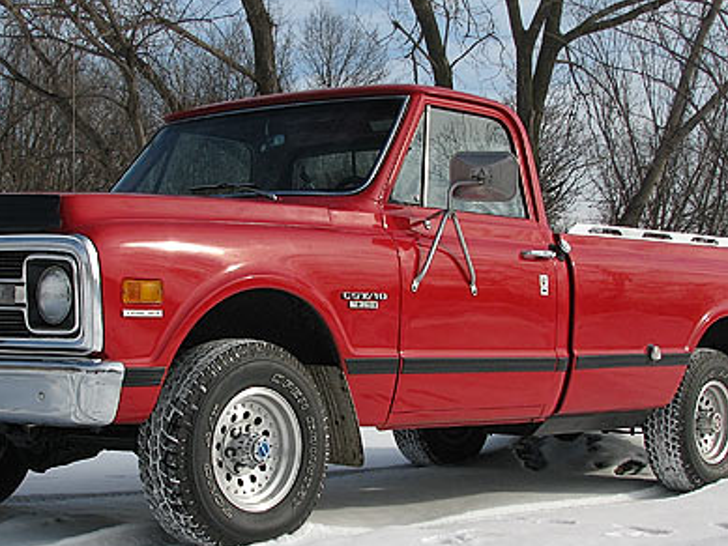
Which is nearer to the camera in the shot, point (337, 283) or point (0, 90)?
point (337, 283)

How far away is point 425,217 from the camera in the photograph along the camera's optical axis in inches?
208

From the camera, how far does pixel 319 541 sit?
170 inches

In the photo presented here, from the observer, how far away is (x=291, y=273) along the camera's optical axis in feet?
14.9

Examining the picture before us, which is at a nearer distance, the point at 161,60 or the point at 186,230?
the point at 186,230

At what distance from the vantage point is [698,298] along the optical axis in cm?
670

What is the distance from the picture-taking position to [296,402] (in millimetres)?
4534

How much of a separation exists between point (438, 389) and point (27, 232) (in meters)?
2.01

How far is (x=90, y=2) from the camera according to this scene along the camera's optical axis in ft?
38.3

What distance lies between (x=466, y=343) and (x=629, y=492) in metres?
1.82

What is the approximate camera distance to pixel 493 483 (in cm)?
696

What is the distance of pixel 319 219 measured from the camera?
15.9 ft

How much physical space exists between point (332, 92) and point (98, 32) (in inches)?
269

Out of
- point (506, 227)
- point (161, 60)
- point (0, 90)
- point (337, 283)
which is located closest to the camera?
point (337, 283)

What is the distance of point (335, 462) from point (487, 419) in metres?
1.00

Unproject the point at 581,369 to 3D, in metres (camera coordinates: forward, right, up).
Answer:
(5.96, 1.08, -0.48)

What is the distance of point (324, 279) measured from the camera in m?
4.69

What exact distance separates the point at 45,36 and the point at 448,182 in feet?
24.0

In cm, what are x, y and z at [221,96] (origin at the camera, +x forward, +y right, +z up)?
(1557, -186, 232)

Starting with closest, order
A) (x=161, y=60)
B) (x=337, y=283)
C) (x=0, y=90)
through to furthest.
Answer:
(x=337, y=283) < (x=161, y=60) < (x=0, y=90)

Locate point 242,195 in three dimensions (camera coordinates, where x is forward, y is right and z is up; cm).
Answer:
(531, -54, 35)

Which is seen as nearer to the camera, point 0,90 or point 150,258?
point 150,258

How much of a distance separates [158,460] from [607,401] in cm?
285
